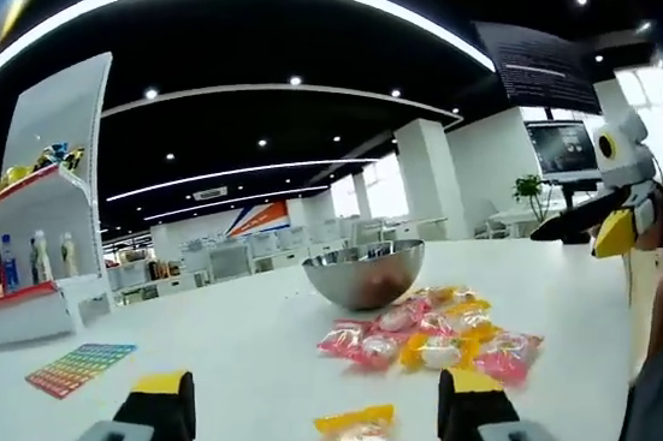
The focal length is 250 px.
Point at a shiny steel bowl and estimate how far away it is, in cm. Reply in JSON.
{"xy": [360, 278], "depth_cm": 32.0}
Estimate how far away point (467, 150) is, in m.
4.252
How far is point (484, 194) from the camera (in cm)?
413.5
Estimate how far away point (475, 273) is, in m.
0.426
